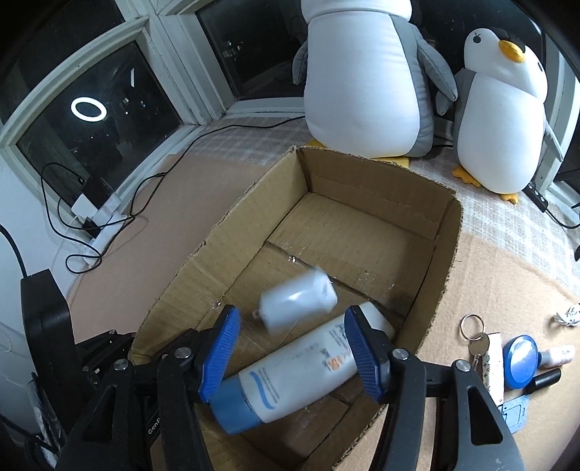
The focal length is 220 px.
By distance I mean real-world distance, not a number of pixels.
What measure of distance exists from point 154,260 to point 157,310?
0.490ft

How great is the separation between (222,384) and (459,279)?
22.0cm

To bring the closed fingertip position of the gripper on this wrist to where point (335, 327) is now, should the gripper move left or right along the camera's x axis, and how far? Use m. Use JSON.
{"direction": "right", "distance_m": 0.030}

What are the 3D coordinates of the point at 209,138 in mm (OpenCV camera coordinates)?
(-183, -252, 431)

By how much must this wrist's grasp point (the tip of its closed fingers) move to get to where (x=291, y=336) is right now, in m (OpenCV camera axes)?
(-0.001, 0.034, 0.047)

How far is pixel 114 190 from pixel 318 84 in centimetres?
50.1

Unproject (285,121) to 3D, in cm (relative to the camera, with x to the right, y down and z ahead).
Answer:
(-1.2, -25.0, 37.7)

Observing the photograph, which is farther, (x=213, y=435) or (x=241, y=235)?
(x=241, y=235)

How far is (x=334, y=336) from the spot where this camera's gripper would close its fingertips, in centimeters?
4.0

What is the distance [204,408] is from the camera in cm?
14.7

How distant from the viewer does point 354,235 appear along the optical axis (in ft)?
0.683

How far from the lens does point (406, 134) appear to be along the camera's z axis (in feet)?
0.671

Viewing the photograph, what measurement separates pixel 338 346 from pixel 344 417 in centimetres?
6.0

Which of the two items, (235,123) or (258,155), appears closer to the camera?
(258,155)

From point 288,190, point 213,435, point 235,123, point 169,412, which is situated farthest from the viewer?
point 235,123

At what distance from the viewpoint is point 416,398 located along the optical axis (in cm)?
4.9

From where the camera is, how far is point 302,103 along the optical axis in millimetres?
369

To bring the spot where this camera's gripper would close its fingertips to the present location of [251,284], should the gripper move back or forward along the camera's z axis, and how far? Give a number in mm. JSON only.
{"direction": "forward", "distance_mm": 83}

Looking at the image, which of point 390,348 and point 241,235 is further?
point 241,235

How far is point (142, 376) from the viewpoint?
0.059m

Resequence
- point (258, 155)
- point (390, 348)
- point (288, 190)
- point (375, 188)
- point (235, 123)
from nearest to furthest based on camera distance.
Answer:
point (390, 348) < point (375, 188) < point (288, 190) < point (258, 155) < point (235, 123)

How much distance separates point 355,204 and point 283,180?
7.8 cm

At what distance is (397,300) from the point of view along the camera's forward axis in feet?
0.545

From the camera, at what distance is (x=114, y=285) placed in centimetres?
27.8

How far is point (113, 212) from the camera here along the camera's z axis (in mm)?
343

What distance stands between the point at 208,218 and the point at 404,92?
286 mm

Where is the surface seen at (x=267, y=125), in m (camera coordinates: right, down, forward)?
(-0.048, -0.250, 0.389)
